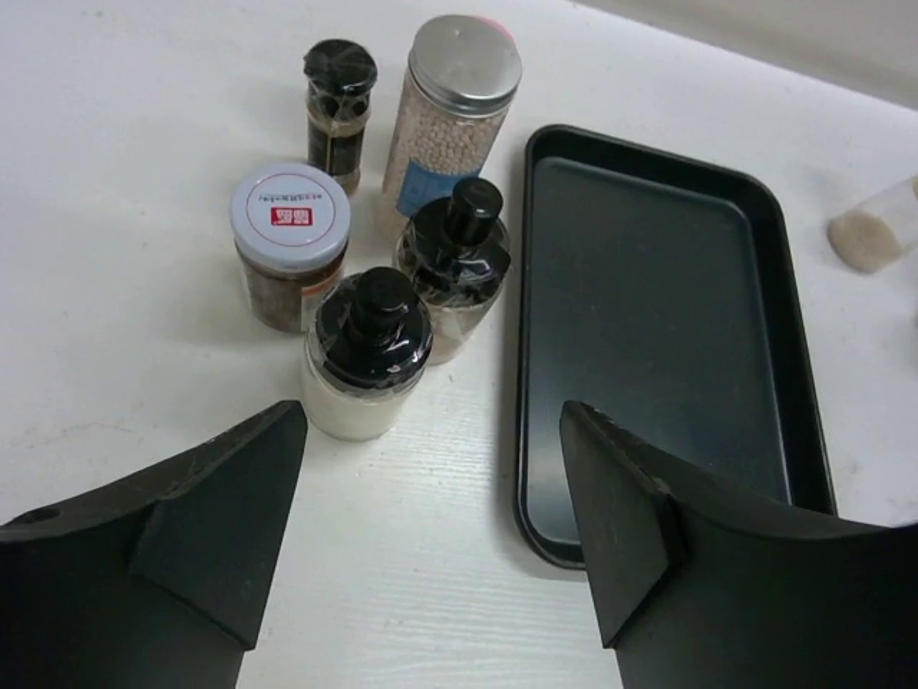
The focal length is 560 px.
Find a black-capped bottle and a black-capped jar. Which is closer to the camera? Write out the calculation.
Black-capped bottle: pixel (370, 338), depth ≈ 24.4 cm
Black-capped jar: pixel (339, 68), depth ≈ 31.5 cm
Depths: 24.4 < 31.5
Closer to the camera: black-capped bottle
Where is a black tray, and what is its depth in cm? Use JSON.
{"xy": [661, 322], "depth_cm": 43.8}
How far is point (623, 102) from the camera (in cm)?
52.1
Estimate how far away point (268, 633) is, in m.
0.298
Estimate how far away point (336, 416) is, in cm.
30.0
